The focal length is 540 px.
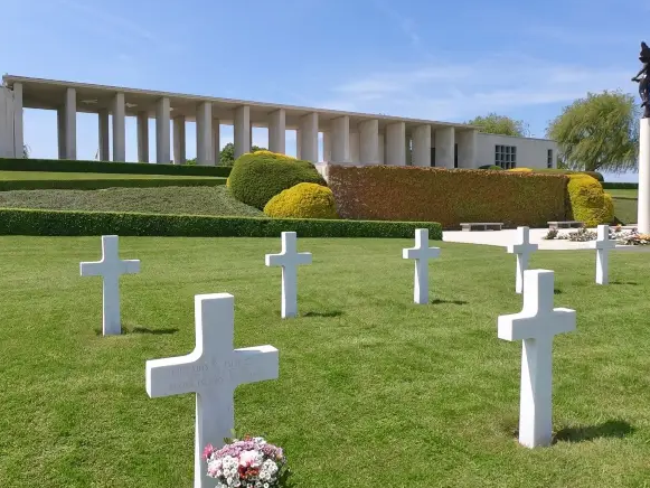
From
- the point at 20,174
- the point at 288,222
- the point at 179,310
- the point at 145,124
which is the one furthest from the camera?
the point at 145,124

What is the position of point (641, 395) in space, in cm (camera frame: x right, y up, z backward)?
(228, -110, -425)

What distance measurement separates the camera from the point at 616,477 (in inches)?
118

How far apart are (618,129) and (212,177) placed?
39517mm

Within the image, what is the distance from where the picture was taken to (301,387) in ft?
13.4

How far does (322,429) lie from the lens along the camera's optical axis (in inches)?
136

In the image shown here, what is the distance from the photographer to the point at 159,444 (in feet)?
10.4

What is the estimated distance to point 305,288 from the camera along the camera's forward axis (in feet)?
25.7

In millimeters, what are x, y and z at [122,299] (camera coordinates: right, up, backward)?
(-2589, -706, -6719)

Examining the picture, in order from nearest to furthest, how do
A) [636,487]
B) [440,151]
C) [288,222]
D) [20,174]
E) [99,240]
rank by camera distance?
1. [636,487]
2. [99,240]
3. [288,222]
4. [20,174]
5. [440,151]

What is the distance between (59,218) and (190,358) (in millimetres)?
11905

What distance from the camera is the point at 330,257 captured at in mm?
11335

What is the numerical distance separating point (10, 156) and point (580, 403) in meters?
30.2

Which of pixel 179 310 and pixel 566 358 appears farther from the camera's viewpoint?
pixel 179 310

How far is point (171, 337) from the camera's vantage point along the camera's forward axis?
17.2 feet

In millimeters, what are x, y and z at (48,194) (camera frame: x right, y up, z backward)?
(-9239, 1663, -17246)

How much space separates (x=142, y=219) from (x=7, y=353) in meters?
9.51

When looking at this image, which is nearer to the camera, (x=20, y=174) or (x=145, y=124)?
(x=20, y=174)

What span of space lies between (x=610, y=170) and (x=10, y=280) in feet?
181

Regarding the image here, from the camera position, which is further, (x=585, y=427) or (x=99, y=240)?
(x=99, y=240)

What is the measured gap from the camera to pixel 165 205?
60.5 ft

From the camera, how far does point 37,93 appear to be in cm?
2933

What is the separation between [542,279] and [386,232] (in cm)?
1375
